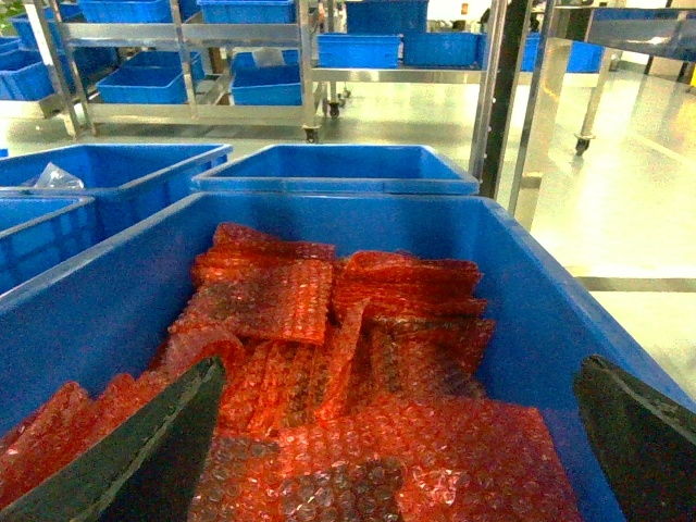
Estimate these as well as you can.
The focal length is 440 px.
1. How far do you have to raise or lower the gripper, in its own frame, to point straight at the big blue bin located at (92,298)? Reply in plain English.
For the arm to point straight at the big blue bin located at (92,298), its up/down shift in gripper coordinates is 102 mm down.
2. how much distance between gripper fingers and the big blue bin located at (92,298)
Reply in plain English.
The distance separating the big blue bin located at (92,298) from the fingertips is 284 mm.
